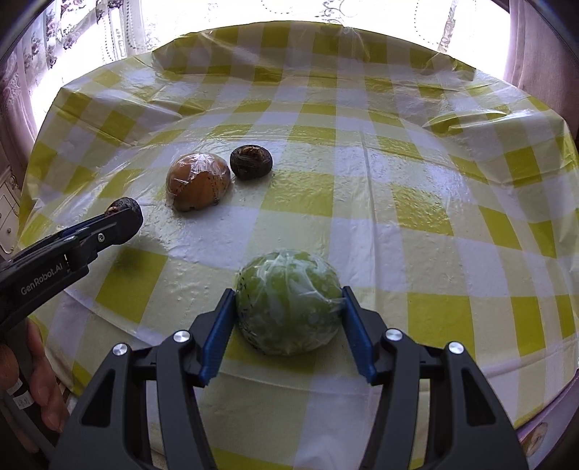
**Is the breadth of the large plastic-wrapped yellow-green fruit located at column 288, row 294 smaller than 0.1 m?**
Yes

**teleop here, will the dark round fruit located at column 250, row 162 fit between the pads at 0.054 m open?**
Yes

**Between the large plastic-wrapped yellow-green fruit located at column 288, row 294 and the dark round fruit located at column 250, row 162, which is at greater depth?**
The dark round fruit

